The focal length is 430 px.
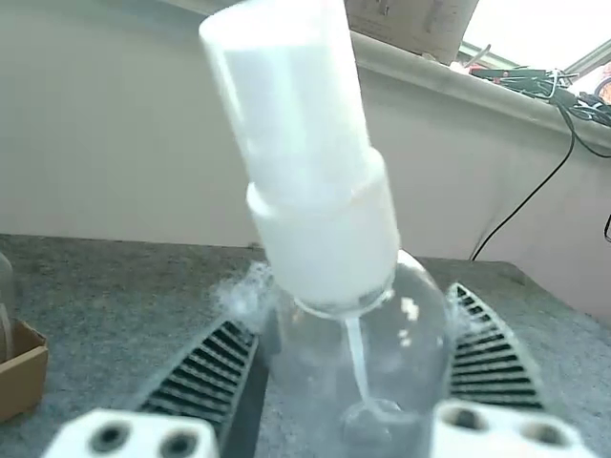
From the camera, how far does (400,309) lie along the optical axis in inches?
3.75

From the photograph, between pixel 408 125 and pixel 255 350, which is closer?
pixel 255 350

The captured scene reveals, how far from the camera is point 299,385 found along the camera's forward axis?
0.337 ft

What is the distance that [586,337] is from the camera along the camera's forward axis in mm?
546

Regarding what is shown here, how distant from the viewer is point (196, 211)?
481 millimetres

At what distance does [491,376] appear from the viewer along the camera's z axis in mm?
87

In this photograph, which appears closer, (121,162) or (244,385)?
(244,385)

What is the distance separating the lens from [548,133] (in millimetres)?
656

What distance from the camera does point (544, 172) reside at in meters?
0.695

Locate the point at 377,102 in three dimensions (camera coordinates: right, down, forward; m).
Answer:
(0.086, -0.150, 0.514)

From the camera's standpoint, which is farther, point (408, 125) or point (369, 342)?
point (408, 125)

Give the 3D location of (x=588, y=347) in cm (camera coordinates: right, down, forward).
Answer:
(34.1, 14.4, 51.9)

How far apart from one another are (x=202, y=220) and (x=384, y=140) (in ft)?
0.804

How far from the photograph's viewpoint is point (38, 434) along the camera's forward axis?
0.238 metres

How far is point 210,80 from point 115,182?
140 mm

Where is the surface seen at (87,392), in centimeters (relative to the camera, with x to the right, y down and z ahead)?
(-13.7, 10.3, 27.3)

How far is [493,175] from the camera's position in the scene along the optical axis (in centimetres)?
65.1

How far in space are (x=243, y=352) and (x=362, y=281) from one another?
0.036m

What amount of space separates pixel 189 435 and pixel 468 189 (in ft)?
2.079

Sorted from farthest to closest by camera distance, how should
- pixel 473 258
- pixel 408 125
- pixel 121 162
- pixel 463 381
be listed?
pixel 473 258
pixel 408 125
pixel 121 162
pixel 463 381

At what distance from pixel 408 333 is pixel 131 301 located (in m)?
0.326

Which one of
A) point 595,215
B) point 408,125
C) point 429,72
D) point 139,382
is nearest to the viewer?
point 139,382

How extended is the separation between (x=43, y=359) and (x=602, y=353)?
1.884ft
